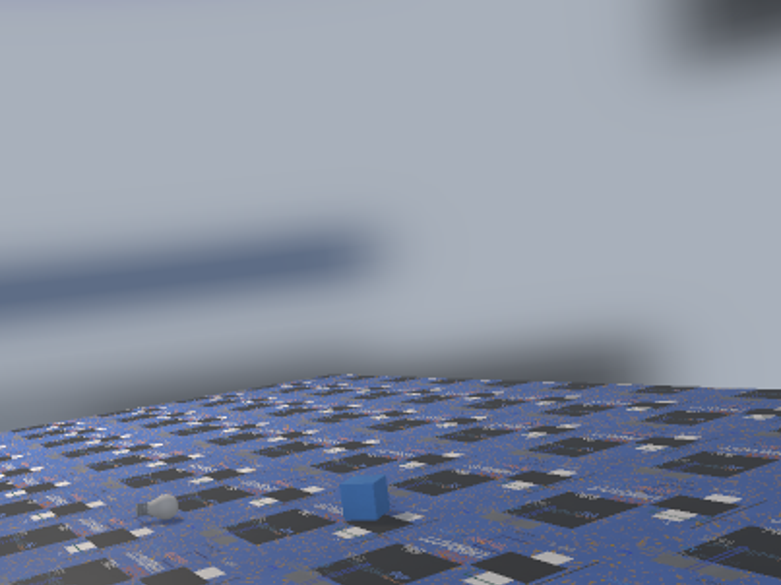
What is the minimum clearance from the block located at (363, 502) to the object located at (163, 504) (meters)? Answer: 0.196
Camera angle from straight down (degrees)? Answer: 90
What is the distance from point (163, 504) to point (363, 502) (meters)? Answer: 0.226
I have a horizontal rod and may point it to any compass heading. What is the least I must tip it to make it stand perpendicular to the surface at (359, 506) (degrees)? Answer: 0
